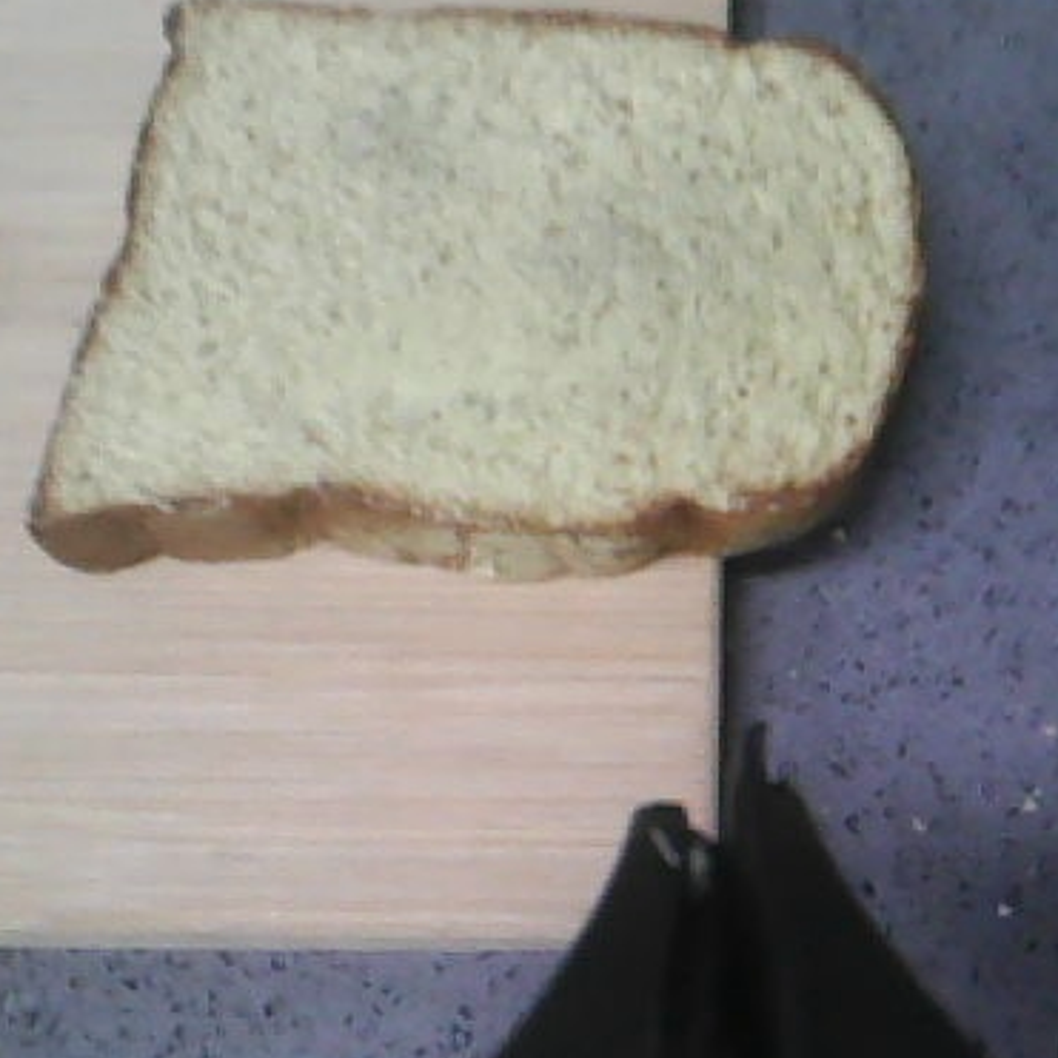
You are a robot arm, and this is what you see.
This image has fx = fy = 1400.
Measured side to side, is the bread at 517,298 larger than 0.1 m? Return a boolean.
True
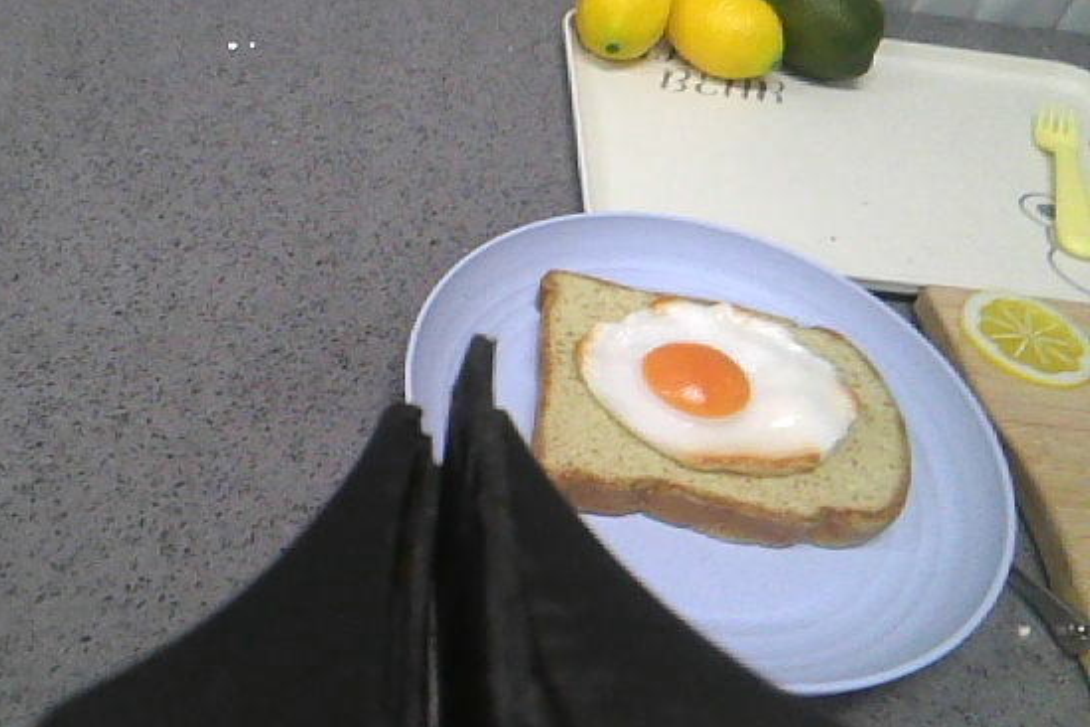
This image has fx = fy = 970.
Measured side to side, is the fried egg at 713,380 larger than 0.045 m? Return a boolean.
True
